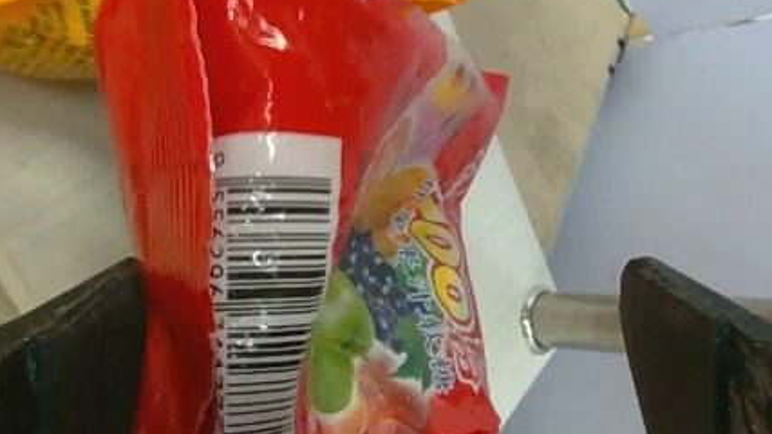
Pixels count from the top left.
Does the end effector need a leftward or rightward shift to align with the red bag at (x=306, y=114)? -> Left.
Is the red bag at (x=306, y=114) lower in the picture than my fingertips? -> No.
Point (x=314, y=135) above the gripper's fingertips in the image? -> Yes.
